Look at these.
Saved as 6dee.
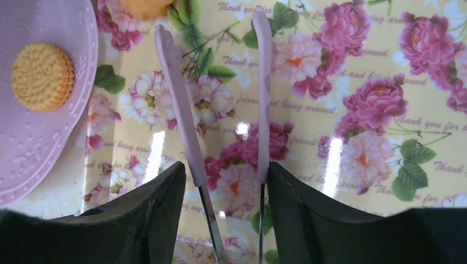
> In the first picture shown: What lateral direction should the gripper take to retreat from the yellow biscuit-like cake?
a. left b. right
b
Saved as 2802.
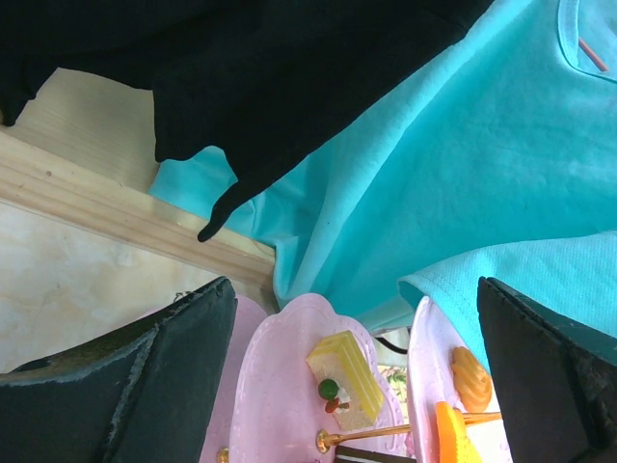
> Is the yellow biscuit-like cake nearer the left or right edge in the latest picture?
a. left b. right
b
